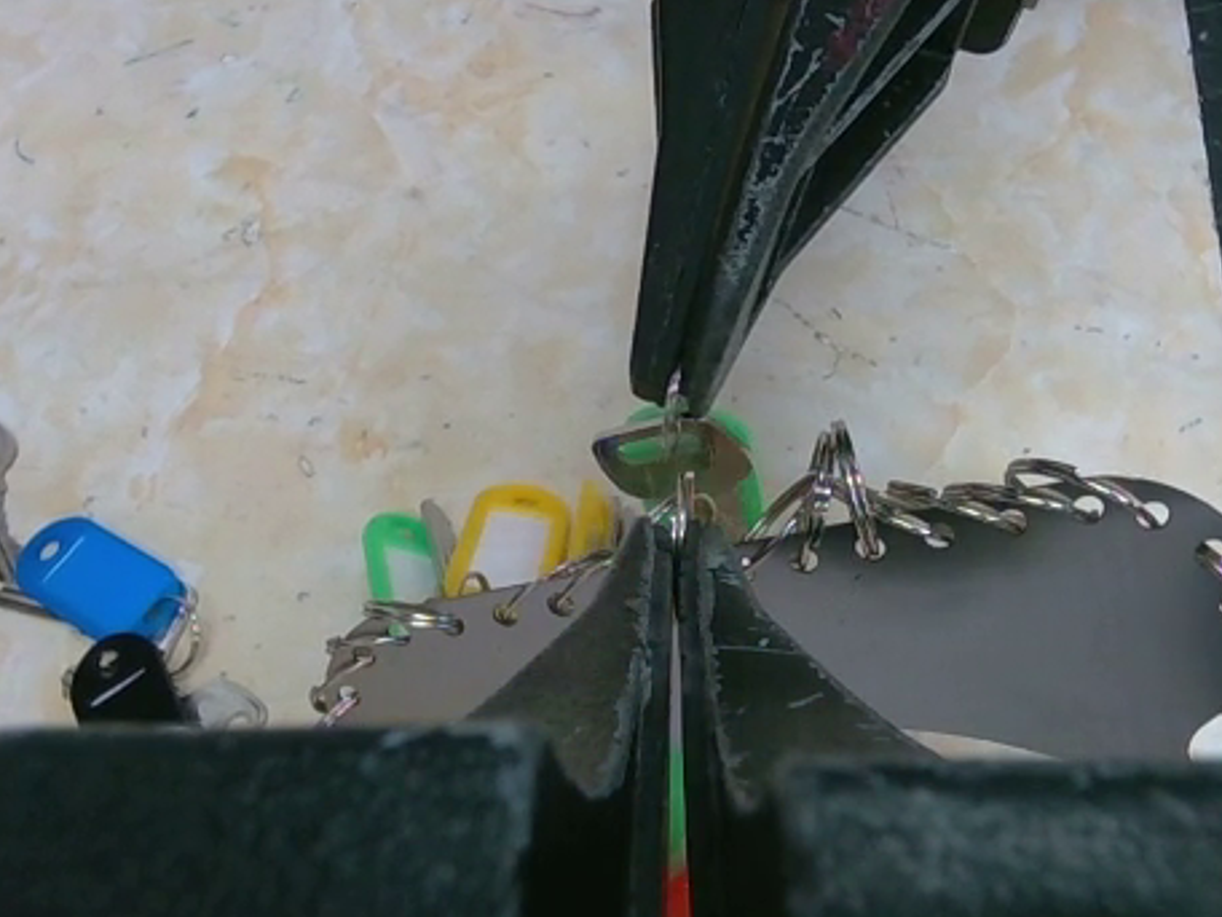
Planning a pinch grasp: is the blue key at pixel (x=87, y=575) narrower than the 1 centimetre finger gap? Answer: no
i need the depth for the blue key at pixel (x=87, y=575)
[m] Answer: 0.248 metres
